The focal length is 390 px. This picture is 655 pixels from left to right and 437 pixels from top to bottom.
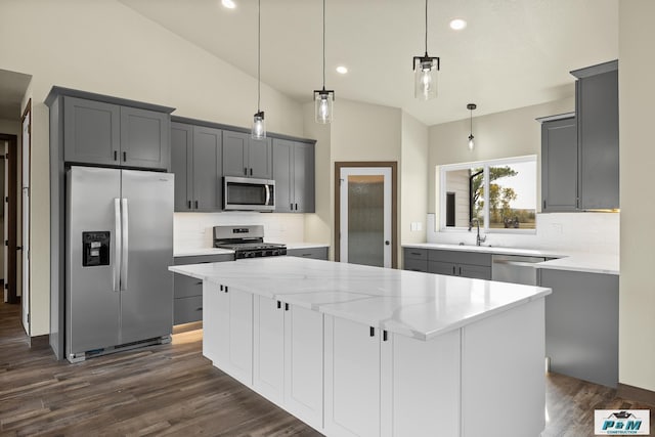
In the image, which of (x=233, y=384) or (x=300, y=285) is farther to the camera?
(x=233, y=384)

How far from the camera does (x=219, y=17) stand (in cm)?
423

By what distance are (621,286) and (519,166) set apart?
260 centimetres

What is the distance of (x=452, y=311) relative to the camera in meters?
1.61

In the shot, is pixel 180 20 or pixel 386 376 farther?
pixel 180 20

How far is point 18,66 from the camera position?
3.82m

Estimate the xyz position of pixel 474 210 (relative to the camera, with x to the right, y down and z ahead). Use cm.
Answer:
(210, -12, 565)

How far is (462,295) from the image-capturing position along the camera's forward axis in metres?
1.96

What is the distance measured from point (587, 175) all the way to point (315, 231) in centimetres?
355

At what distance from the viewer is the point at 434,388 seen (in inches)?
66.7

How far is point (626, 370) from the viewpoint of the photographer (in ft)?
9.16

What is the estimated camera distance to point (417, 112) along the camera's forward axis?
18.2 feet

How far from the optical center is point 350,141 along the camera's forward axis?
567 centimetres

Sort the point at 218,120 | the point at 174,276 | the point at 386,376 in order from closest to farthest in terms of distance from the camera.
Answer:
the point at 386,376 < the point at 174,276 < the point at 218,120

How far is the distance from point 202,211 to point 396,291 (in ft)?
10.9

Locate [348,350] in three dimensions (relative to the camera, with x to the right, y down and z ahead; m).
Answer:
(0.11, 0.68, 2.02)

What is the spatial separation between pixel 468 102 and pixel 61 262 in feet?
15.8

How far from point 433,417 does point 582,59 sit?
3570 mm

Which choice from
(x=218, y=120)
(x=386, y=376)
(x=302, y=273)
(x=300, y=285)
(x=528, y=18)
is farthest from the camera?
(x=218, y=120)

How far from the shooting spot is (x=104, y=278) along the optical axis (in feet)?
12.0

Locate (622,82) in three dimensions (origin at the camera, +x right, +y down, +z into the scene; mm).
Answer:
(2095, -966, 2801)

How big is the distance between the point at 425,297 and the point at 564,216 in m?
3.46

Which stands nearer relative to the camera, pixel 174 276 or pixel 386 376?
pixel 386 376
